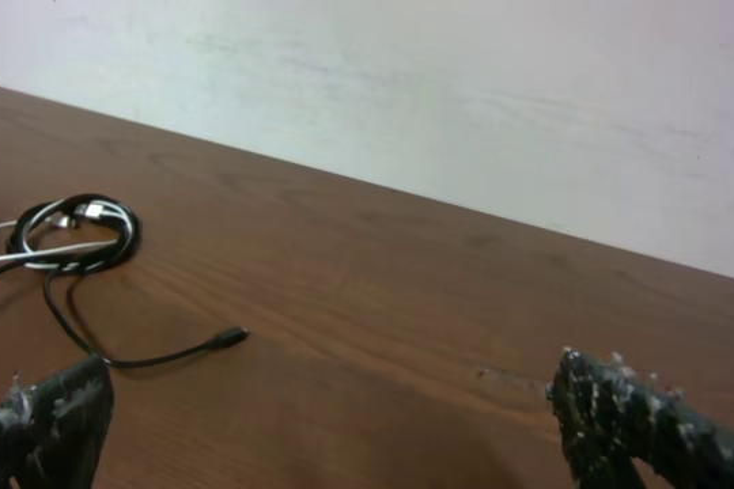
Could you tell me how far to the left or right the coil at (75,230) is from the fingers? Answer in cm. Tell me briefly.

24.7 cm to the left or so.

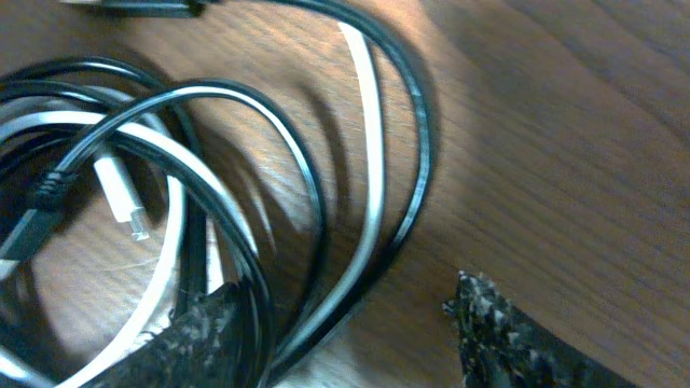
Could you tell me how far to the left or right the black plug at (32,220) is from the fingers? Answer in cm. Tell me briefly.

8.5 cm to the left or so.

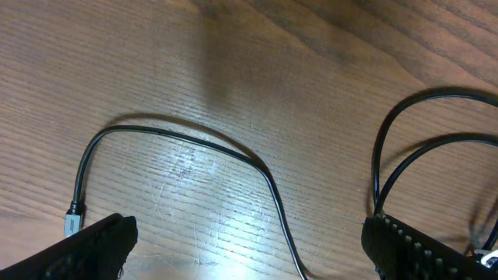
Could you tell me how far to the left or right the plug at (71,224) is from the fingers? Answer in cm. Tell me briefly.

13.8 cm to the left or so.

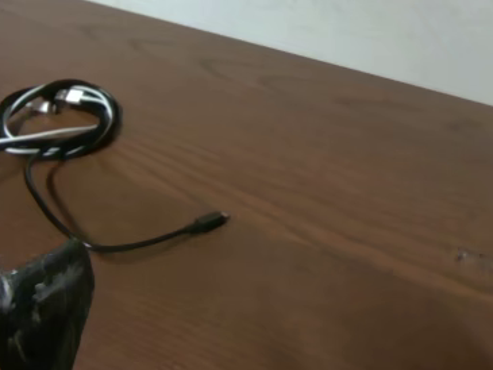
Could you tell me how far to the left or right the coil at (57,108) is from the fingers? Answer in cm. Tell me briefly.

24.9 cm to the left or so.

